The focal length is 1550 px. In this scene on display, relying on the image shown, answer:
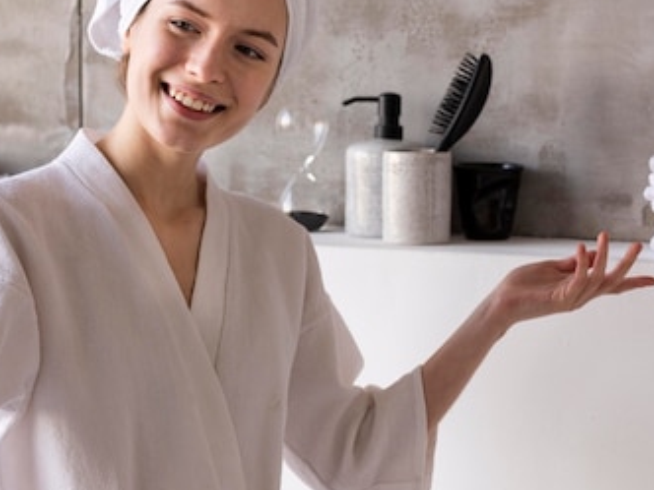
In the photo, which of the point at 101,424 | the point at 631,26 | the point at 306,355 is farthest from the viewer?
the point at 631,26

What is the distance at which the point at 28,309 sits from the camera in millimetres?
1336

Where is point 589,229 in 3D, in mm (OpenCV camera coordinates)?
(352, -21, 2088)

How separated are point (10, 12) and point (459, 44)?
713 millimetres

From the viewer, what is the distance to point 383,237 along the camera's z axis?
2.05m

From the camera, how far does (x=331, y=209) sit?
2197 mm

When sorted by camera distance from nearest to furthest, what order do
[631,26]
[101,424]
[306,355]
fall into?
[101,424] < [306,355] < [631,26]

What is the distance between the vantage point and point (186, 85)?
140 cm

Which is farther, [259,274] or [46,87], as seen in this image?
[46,87]

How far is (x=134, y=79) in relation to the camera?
143cm

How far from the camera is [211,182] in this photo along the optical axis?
5.13 feet

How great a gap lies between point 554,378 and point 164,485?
0.69 meters

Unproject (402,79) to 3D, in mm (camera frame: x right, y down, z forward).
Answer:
(105, -229, 2145)

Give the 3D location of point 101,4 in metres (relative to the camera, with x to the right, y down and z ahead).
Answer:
(-0.22, -0.23, 1.49)

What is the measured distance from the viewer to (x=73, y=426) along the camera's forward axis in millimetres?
1356

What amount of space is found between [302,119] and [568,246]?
0.44m

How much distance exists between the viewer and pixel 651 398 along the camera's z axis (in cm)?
189

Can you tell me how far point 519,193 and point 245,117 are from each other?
2.44 feet

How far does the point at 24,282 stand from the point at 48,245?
0.20 ft

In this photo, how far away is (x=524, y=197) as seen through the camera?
2.12 meters

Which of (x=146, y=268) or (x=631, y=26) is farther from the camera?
(x=631, y=26)

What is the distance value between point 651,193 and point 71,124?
896mm

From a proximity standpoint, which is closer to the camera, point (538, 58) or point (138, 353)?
point (138, 353)
